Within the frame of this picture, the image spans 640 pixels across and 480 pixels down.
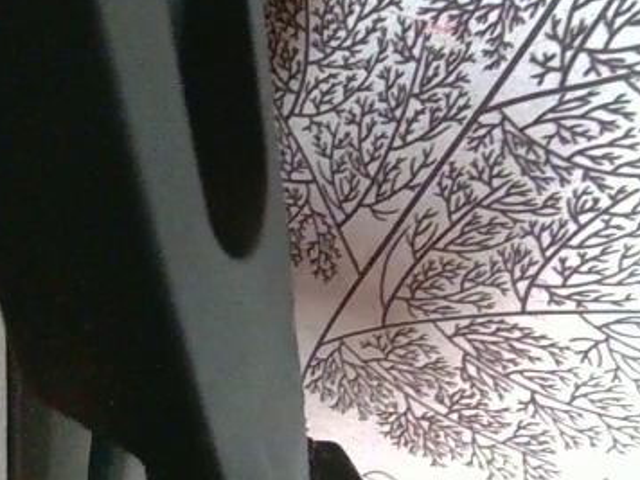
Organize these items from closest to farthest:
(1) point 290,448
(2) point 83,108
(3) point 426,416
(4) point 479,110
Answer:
1. (2) point 83,108
2. (1) point 290,448
3. (4) point 479,110
4. (3) point 426,416

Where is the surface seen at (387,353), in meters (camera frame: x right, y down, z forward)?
(0.011, 0.020, 0.124)

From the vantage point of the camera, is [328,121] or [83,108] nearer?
[83,108]

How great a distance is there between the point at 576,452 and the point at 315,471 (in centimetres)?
5.7

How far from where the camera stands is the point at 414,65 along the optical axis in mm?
98

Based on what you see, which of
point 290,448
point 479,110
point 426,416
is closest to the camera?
point 290,448

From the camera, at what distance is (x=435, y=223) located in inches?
4.27

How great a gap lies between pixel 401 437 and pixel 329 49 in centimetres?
7.2

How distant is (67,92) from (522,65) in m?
0.07

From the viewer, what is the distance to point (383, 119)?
0.10 meters

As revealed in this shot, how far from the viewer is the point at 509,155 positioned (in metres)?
0.10

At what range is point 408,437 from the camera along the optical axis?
132mm

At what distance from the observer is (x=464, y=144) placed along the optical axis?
0.331ft

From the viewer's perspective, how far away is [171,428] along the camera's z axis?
5.4 cm

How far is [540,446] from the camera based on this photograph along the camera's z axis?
0.12 meters

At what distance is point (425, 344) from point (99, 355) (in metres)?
0.08

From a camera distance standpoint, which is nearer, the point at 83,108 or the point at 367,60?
the point at 83,108

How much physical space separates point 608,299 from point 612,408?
2.0cm

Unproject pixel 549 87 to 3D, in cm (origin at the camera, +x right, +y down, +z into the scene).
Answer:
(2.9, -2.0, 9.3)

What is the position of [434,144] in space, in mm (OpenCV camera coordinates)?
(16, -14, 103)

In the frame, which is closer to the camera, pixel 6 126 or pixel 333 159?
pixel 6 126

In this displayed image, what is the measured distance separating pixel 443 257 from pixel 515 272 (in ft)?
0.04

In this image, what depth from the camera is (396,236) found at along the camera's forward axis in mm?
112
